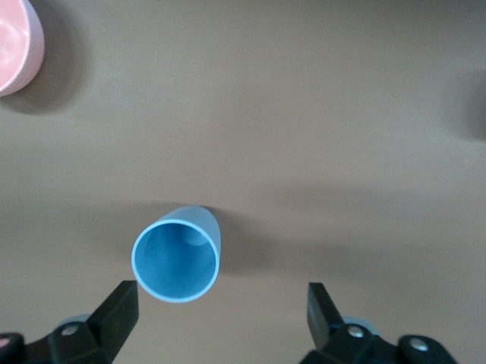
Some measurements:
If this photo were rotated 180 degrees, would the round pink bowl at 27,22 end up right of centre?
yes

If the cup at 176,253 were moved to the opposite side of the gripper, would it then be to the left of the gripper from the camera's view?
no

